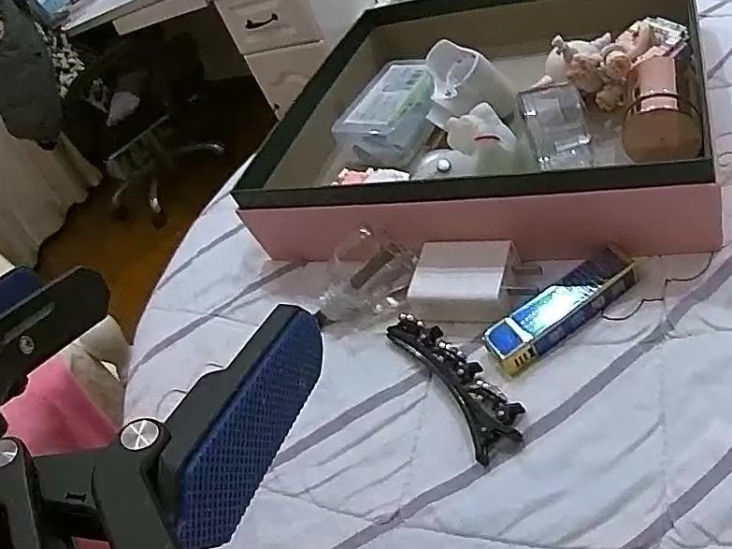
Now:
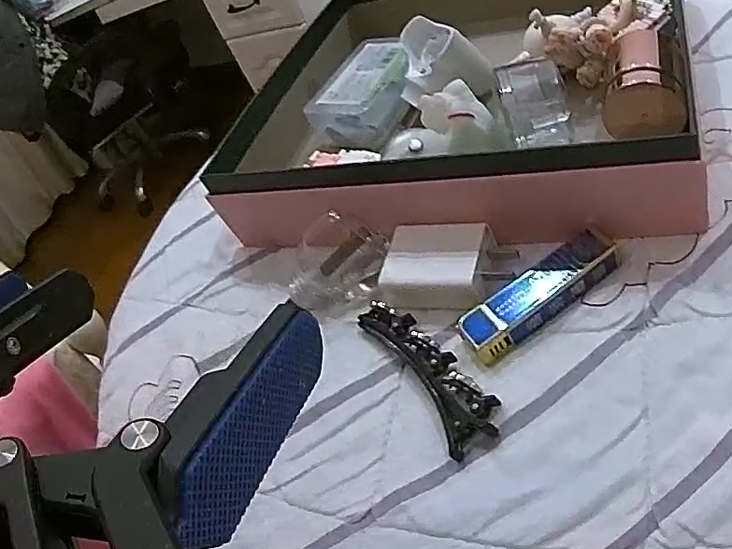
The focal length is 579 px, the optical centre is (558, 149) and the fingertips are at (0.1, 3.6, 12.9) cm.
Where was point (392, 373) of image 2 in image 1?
[420, 382]
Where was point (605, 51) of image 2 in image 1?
[624, 77]
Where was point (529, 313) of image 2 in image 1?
[552, 326]
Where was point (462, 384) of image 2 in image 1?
[488, 393]
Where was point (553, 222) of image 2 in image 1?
[574, 240]
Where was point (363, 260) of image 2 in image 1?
[391, 274]
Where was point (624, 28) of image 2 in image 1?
[642, 55]
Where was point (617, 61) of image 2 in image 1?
[636, 86]
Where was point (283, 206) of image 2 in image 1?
[312, 221]
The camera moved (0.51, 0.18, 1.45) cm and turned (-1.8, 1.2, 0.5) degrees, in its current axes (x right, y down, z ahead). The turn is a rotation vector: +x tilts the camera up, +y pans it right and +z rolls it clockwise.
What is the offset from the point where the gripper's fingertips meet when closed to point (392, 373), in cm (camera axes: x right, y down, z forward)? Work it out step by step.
Same point in image 1: (420, 382)
Lens distortion: too large to triangulate
Depth ~ 23.6 cm
Right of the camera ~ -7.4 cm
Down from the camera ~ 9.9 cm
From the fingertips = (right, down, depth) - fingertips = (-7.4, 9.9, 23.6) - (0.1, 3.6, 12.9) = (-7.5, 6.3, 10.7) cm
If I closed now, would that point be between the fingertips? no
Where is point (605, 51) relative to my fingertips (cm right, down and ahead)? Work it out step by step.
Same point in image 1: (624, 77)
Lens distortion: small
Corrected for the turn = (624, 77) rotated by (1.8, -1.2, -0.5) degrees = (611, 58)
Parallax in y = 58 - 51 = 7 px, too small to triangulate
Depth ~ 32.8 cm
Right of the camera = (x - centre x) * depth / focal length = (605 - 558) * 32.8 / 579 = 2.7 cm
Down from the camera = (y - centre y) * depth / focal length = (51 - 149) * 32.8 / 579 = -5.6 cm
From the fingertips = (right, down, depth) - fingertips = (2.7, -5.6, 32.8) - (0.1, 3.6, 12.9) = (2.6, -9.2, 19.9) cm
If I closed now, would that point be between the fingertips? no
